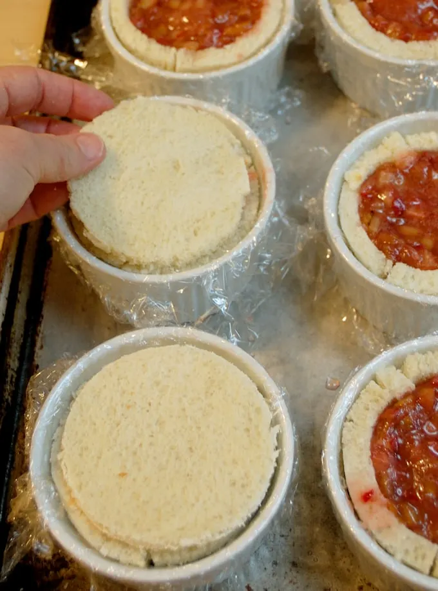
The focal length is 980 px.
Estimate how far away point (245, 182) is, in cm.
39.3
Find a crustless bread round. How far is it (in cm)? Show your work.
Position in the image: (164, 455)
Endpoints: (81, 532), (247, 378)
Span in the image = √((247 - 81)² + (532 - 378)²) = 226 px
True span ≈ 7.9 cm
Depth = focal length · true span / span in the image = 980 · 7.9 / 226 = 34.3 cm
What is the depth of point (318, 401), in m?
0.39
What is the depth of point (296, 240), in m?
0.42
